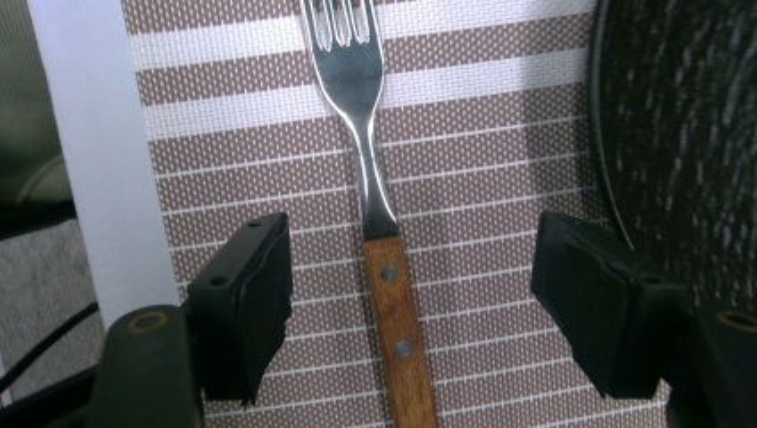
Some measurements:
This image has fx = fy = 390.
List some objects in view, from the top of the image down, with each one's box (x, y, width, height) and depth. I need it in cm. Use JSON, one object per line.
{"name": "fork with wooden handle", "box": [302, 0, 135, 428], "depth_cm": 12.8}
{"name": "brown striped placemat", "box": [121, 0, 543, 428], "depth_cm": 13.5}
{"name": "black round pan", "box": [589, 0, 168, 310], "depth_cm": 12.3}

